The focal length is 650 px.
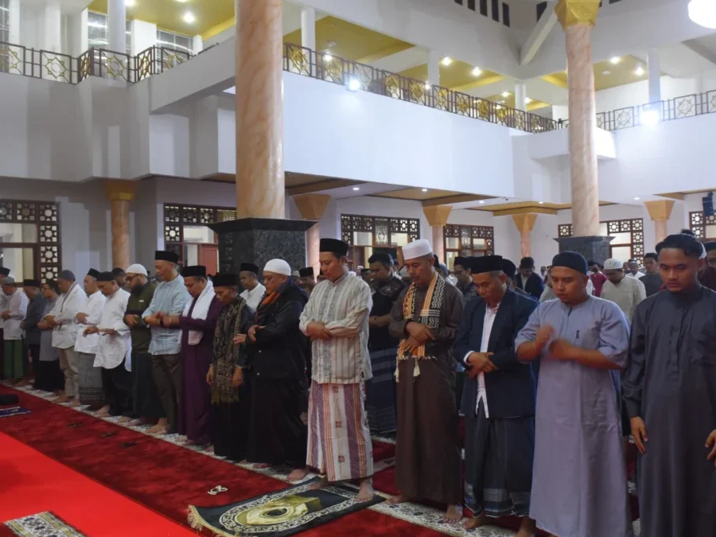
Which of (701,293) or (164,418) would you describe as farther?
(164,418)

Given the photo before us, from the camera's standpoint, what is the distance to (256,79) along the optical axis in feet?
20.1

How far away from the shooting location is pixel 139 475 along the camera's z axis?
397 centimetres

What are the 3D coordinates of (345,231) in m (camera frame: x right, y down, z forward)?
(-0.24, -0.76, 13.35)

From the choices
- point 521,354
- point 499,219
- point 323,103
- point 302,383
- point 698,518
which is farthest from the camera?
point 499,219

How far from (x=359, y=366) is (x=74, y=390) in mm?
4012

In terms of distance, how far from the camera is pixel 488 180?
12.3m

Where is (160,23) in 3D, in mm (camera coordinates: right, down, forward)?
(-3764, -4680, 12683)

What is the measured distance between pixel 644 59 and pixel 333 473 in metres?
14.0

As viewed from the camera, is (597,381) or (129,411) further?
(129,411)

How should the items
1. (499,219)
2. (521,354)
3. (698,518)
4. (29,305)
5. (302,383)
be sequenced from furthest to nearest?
(499,219)
(29,305)
(302,383)
(521,354)
(698,518)

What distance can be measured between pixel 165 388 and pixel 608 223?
44.0ft

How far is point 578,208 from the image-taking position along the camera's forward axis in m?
10.1

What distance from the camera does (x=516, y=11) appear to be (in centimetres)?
1523

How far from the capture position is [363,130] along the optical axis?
974 cm

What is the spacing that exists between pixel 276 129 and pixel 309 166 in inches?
110

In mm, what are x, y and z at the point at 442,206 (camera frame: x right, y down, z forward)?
(1811, -1323, 13836)

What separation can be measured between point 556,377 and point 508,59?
44.5 feet

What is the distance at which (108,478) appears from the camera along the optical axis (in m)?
3.94

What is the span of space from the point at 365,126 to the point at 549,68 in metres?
6.73

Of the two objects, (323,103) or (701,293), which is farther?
(323,103)

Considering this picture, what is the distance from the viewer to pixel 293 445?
3911 millimetres

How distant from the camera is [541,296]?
18.3ft
